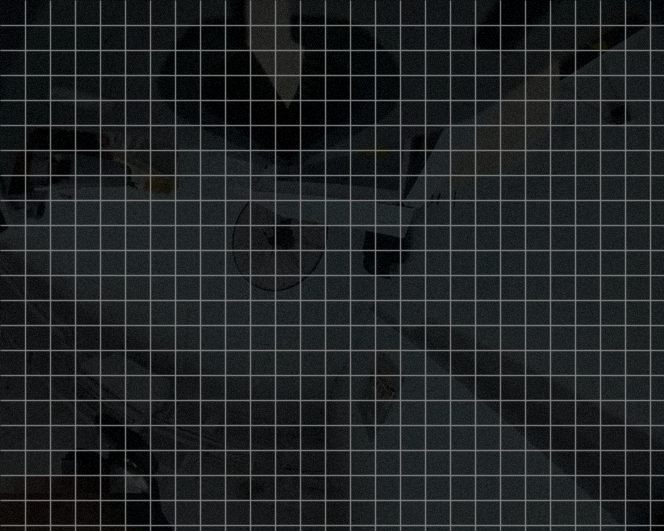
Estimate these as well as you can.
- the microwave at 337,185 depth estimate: 0.38m
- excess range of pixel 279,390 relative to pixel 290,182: 1.48m
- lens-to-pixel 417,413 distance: 0.89m
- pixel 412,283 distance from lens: 1.43m
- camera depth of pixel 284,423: 1.90m
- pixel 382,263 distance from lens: 1.67m
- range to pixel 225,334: 1.77m
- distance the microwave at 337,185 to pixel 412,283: 1.23m
